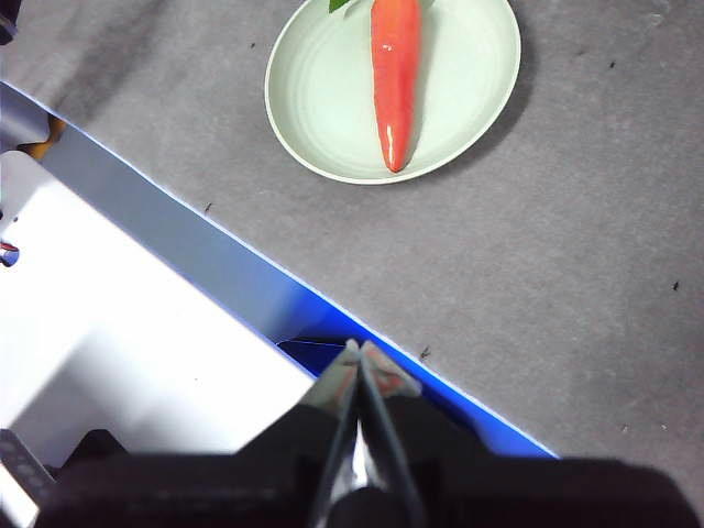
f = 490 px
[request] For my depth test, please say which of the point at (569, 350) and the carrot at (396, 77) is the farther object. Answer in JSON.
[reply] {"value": "carrot at (396, 77)"}
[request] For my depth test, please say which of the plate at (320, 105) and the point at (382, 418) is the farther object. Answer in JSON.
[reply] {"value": "plate at (320, 105)"}
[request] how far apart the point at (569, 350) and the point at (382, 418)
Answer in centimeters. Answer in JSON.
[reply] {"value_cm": 25.7}
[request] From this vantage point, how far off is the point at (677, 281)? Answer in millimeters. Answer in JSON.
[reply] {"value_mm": 309}
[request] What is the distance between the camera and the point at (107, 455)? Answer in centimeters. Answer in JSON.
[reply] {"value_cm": 38.1}
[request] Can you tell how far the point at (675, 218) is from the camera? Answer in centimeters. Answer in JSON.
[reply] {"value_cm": 31.8}
